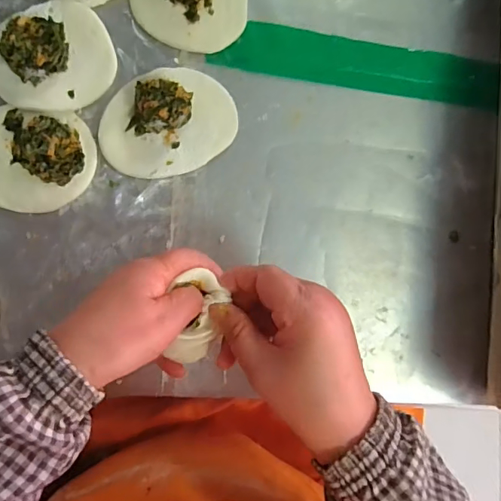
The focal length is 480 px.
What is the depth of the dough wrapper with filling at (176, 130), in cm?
36.9
